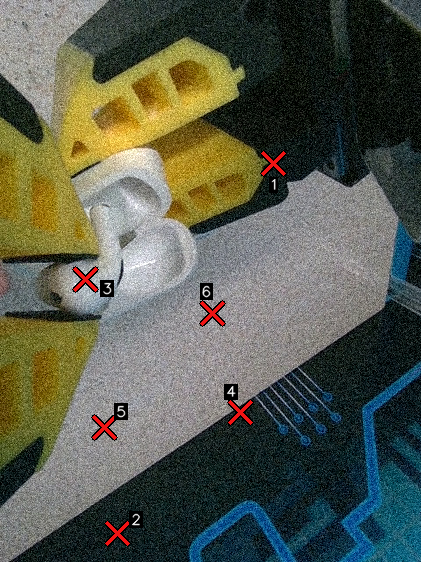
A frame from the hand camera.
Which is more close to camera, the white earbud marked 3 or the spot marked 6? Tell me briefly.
The white earbud marked 3 is the nearer one.

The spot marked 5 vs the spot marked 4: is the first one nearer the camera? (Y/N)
Y

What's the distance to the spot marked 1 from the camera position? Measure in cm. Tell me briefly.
Estimated at 11.4 cm.

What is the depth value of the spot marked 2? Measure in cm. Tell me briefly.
The depth is 55.7 cm.

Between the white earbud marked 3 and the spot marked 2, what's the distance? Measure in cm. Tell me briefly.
Around 64.0 cm, point to point.

